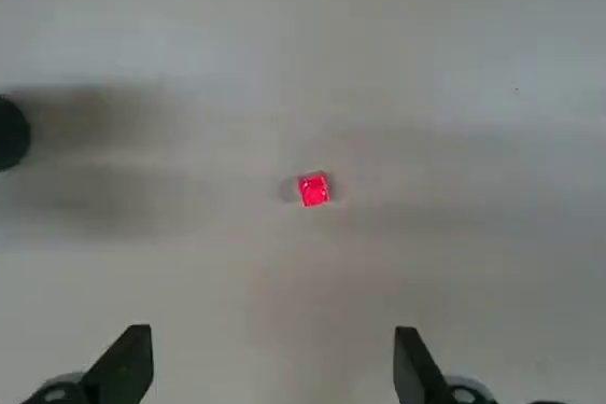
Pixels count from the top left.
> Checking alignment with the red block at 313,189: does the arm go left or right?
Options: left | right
right
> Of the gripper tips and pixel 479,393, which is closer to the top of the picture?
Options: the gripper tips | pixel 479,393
the gripper tips
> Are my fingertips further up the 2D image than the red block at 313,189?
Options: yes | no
no
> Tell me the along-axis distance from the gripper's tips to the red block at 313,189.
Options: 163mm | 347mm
347mm
